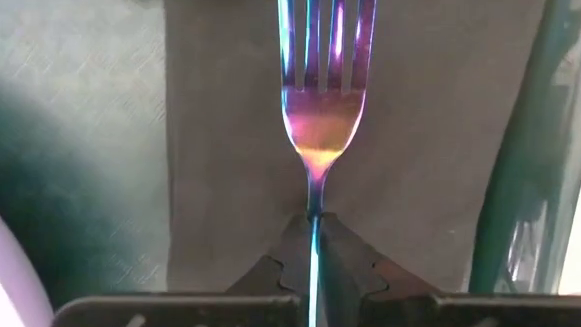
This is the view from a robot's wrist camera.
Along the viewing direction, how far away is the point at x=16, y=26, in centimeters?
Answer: about 11.5cm
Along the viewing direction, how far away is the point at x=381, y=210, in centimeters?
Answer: about 13.1cm
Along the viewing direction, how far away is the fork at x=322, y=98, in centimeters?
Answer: about 10.0cm
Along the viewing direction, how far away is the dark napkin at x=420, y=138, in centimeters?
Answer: about 12.5cm
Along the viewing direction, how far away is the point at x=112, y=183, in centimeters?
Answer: about 12.9cm
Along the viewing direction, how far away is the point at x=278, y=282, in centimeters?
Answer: about 6.1cm
